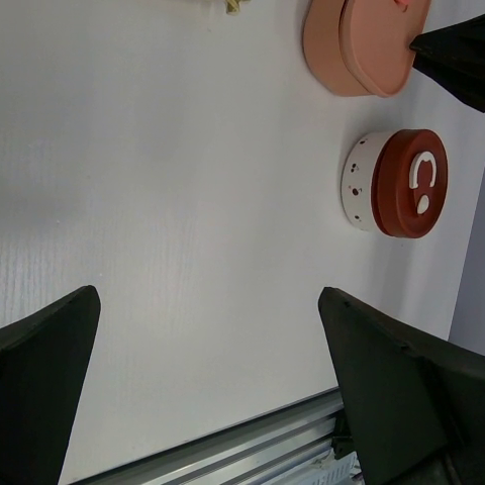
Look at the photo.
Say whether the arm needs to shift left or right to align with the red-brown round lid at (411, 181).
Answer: right
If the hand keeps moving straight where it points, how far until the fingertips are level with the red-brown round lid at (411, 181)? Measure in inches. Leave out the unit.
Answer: 8.9
